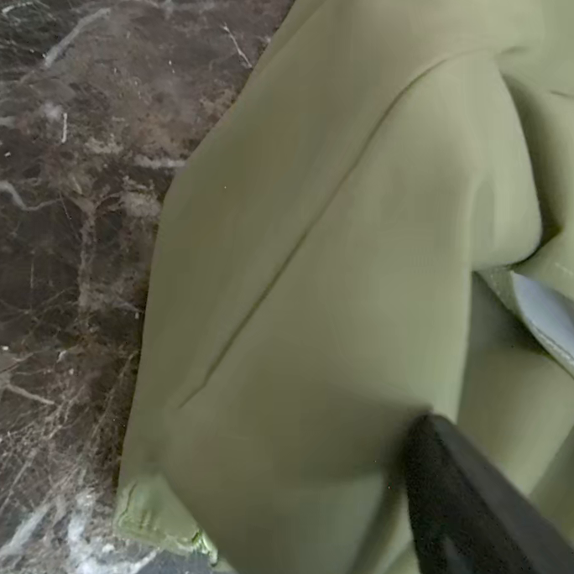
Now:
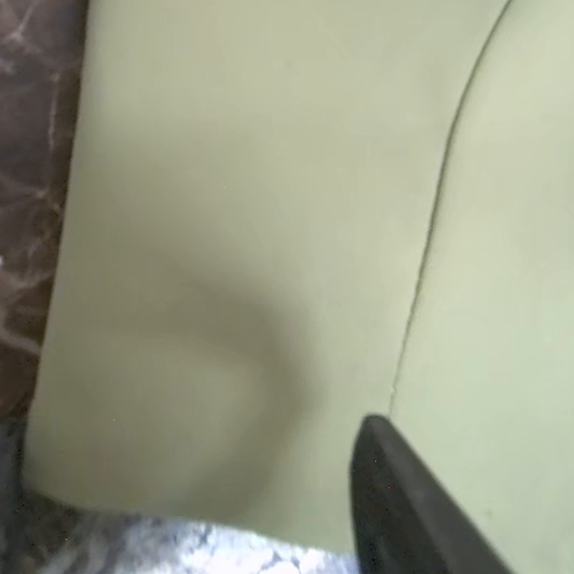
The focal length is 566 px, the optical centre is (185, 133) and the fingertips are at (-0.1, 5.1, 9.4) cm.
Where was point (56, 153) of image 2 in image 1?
[35, 290]
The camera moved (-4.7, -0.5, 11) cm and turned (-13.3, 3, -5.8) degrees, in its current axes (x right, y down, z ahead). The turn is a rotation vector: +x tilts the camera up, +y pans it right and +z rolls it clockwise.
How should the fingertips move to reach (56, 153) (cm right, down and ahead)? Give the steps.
Same point in image 1: (35, 290)
Lens distortion: small
Without the rotation = (35, 290) rotated by (13.3, -3, 5.8) degrees = (0, 139)
Disparity in x = 0 - 56 = -56 px
Pixels from centre = 0 - 185 = -185 px
Depth = (focal length * move right - pixels from centre * move ahead) / disparity = (566 * (-4.7) - (-185) * 11) / (-56) = (-2660.2 - (-2035)) / (-56) = -625.2 / (-56) = 11.2 cm
Right of the camera = (x - centre x) * depth / focal length = (56 - 185) * 11.2 / 566 = -2.6 cm
Down from the camera = (y - centre y) * depth / focal length = (153 - 133) * 11.2 / 566 = 0.4 cm
Offset = (right, down, depth) - fingertips = (-2.6, 0.4, 11.2) - (-0.1, 5.1, 9.4) = (-2.5, -4.7, 1.8) cm
Between the fingers? no
